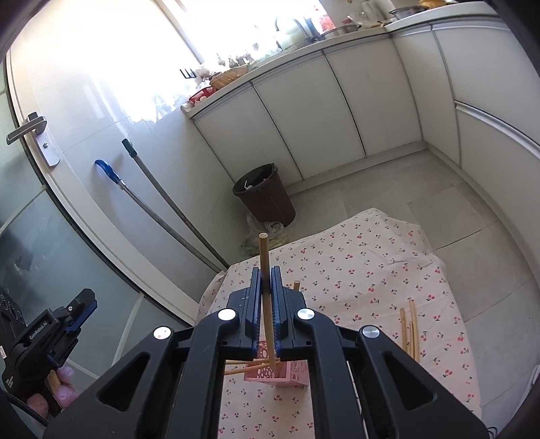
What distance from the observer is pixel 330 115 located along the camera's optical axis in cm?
93.8

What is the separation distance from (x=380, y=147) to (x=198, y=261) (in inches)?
43.88

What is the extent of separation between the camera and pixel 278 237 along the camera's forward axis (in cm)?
103.3

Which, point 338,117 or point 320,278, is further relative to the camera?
point 338,117

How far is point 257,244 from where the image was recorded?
107.1cm

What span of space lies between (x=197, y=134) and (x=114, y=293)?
96.3 cm

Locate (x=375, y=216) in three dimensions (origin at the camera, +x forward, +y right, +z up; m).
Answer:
(0.491, 0.284, 0.018)

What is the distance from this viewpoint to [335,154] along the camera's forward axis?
107.9 centimetres

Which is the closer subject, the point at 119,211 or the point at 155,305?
the point at 155,305

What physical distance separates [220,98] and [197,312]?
1009mm

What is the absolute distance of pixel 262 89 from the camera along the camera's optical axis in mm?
898

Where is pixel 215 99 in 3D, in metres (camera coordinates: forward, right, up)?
(0.947, -0.273, 0.661)

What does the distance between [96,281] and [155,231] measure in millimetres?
335

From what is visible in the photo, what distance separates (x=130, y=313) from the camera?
0.391 meters

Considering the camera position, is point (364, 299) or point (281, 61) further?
point (281, 61)

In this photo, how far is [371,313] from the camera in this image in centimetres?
33.0

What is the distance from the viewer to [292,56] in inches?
29.95
